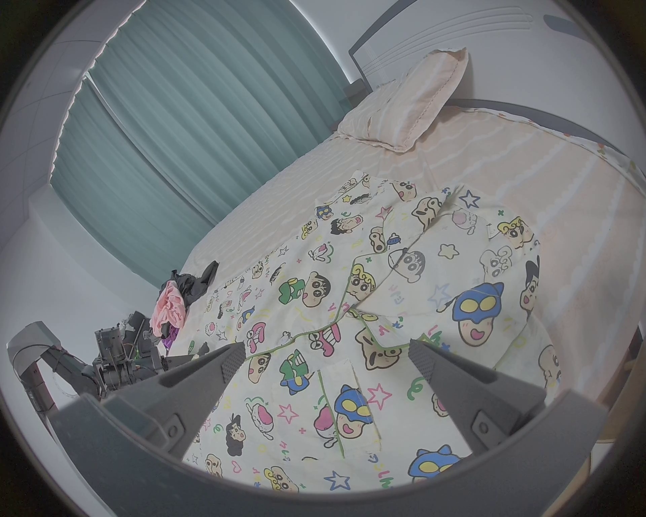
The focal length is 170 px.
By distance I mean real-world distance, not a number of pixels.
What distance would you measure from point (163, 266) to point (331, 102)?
2537 mm

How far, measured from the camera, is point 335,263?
0.258 metres

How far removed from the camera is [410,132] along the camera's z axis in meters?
0.379

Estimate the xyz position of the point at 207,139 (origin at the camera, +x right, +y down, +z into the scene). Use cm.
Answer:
(-95.3, -97.7, 110.2)

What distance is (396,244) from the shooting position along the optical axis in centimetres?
21.6

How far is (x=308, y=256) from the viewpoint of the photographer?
0.305m

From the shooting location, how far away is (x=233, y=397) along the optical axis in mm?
197

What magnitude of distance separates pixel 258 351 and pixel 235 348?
0.587 ft

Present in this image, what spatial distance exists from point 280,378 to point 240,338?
0.118m

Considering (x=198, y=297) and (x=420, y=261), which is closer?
(x=420, y=261)

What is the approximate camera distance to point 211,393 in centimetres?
5.4

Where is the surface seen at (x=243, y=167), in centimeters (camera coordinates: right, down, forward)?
(-68.9, -78.2, 131.8)

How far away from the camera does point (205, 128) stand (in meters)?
1.041

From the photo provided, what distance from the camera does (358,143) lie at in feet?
1.937

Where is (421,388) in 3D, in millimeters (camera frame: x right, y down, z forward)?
(80, 106, 110)

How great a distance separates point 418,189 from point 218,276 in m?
0.605

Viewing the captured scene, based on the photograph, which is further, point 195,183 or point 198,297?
point 195,183

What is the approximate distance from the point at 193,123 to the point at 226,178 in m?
0.565

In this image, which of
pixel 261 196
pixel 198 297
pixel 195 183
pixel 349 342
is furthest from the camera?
pixel 195 183

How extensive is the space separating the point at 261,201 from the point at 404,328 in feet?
2.923

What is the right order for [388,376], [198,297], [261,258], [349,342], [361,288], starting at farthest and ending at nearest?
[198,297] > [261,258] > [361,288] > [349,342] > [388,376]

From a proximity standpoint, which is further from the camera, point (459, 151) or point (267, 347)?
point (459, 151)

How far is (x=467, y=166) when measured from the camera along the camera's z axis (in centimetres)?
23.7
